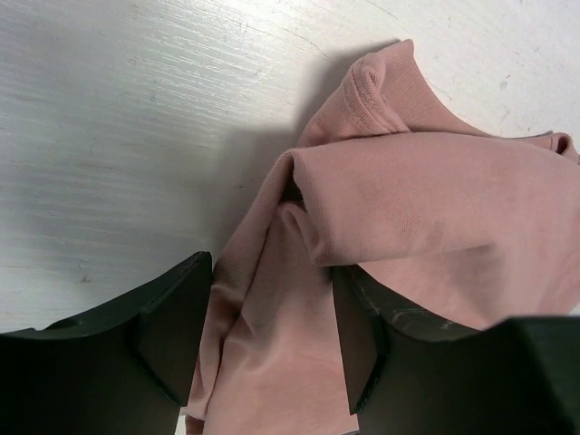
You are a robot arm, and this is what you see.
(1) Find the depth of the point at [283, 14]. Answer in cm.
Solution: 11.7 cm
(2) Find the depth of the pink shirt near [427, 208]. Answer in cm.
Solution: 12.9 cm
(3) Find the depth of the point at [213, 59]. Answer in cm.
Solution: 11.7 cm
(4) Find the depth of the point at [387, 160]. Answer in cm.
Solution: 12.6 cm
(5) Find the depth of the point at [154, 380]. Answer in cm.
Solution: 8.7 cm
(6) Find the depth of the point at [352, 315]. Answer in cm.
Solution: 10.3 cm
